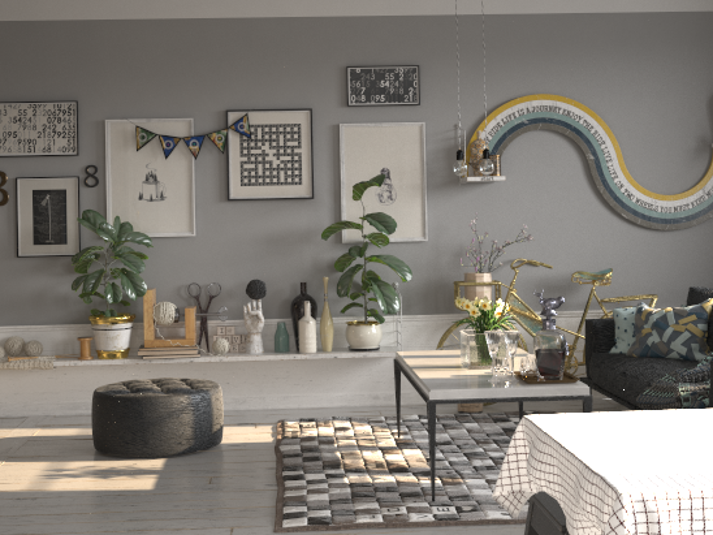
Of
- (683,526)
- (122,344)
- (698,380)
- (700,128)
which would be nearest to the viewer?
(683,526)

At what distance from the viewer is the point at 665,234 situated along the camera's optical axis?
791 cm

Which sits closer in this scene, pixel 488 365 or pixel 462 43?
pixel 488 365

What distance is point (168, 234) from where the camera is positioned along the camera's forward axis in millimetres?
7641

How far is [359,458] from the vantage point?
19.7 feet

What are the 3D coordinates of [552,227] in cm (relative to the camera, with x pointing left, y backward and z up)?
(-133, -785, 28)

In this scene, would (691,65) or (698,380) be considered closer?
(698,380)

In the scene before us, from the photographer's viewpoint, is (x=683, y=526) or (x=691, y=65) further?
(x=691, y=65)

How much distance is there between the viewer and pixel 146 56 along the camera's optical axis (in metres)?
7.61

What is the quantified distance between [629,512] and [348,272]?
18.0ft

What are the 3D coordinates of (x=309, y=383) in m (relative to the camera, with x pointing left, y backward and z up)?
(0.32, -7.78, -0.77)

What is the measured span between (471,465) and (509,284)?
2.22 m

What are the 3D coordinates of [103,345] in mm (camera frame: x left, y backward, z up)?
(1619, -7382, -497)

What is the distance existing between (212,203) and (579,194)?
2489mm

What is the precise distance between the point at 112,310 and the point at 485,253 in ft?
8.23

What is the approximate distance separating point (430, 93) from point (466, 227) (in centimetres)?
94

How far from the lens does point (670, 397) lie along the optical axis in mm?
5661

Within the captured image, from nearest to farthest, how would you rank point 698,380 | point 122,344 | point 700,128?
point 698,380, point 122,344, point 700,128

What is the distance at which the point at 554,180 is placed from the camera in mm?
7839

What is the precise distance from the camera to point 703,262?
7935mm

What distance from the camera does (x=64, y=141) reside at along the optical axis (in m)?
7.57

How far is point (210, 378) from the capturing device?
7736 millimetres

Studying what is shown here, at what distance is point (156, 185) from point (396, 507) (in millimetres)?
3399
